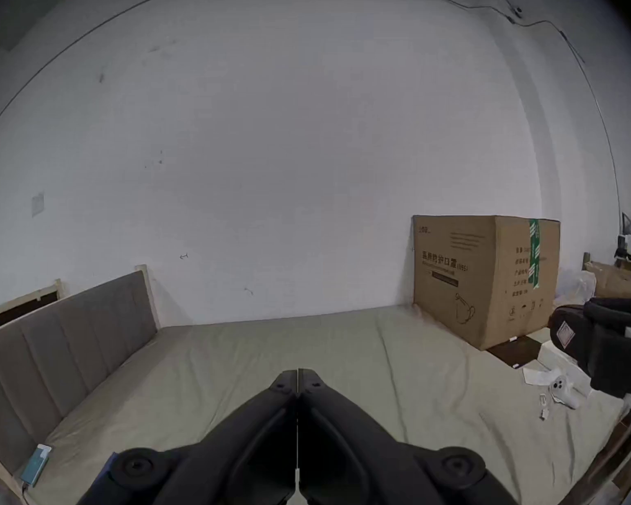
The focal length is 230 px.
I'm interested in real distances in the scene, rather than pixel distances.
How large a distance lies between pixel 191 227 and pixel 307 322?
0.773 m

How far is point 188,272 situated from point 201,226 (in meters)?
0.258

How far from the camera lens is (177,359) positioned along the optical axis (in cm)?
76.6

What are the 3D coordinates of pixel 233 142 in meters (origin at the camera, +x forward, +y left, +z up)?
(1.073, 0.410, 0.577)

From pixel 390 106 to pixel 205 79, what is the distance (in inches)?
41.26

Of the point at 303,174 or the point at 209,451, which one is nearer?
the point at 209,451

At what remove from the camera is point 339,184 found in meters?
1.166

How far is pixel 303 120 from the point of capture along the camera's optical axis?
1.100 meters

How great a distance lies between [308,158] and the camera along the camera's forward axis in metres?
1.131

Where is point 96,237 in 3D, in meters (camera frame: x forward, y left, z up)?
(1.002, 1.333, 0.133)

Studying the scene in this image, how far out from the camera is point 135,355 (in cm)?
76.7

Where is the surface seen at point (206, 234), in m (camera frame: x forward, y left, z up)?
(1.111, 0.555, 0.104)

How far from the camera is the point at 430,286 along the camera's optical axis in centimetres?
110.1

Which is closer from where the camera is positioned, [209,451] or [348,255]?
[209,451]

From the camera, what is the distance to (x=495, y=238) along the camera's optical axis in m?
0.646

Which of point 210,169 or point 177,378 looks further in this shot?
point 210,169

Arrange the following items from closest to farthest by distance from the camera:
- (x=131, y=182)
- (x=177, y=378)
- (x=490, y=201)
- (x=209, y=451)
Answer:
1. (x=209, y=451)
2. (x=177, y=378)
3. (x=131, y=182)
4. (x=490, y=201)

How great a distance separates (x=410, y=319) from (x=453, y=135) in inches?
44.57

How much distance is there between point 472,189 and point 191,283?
1768 mm

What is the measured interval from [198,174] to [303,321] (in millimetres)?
937

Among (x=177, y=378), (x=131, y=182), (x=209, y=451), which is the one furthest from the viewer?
(x=131, y=182)

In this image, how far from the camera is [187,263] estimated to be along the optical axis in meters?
1.113

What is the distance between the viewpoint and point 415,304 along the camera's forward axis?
124.4 cm
